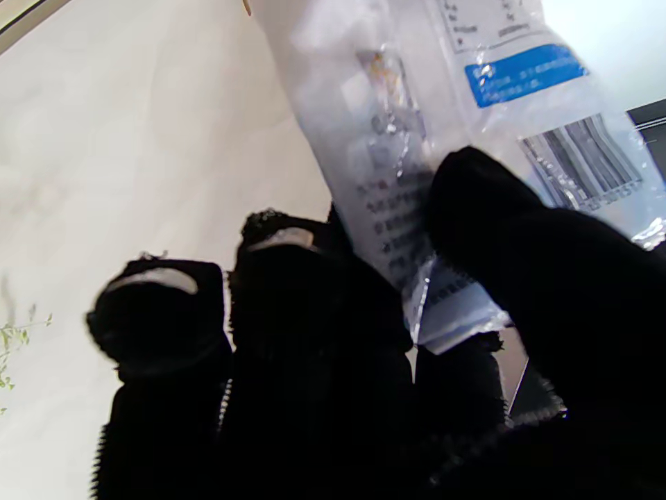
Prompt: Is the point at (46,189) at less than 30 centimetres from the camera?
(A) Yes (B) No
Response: B

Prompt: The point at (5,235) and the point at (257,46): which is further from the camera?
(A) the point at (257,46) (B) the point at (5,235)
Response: A

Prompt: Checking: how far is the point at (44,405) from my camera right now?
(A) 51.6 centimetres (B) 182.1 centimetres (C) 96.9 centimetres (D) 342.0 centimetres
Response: A

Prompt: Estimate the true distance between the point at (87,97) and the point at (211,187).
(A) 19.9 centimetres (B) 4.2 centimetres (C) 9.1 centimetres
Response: A

